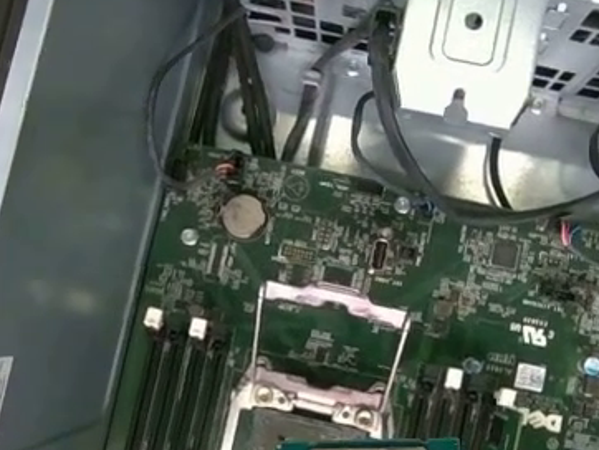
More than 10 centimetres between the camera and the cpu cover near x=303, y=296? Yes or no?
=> Yes
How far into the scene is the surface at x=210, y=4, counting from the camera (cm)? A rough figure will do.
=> 33
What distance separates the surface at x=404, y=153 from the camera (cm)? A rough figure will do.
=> 26
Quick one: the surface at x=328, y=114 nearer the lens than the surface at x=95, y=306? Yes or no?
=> No
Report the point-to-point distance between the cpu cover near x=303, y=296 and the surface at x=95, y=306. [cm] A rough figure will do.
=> 9
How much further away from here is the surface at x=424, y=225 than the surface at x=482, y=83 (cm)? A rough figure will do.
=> 8
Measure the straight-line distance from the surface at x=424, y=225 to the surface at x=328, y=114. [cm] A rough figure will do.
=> 8
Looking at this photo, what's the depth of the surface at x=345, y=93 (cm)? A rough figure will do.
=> 33
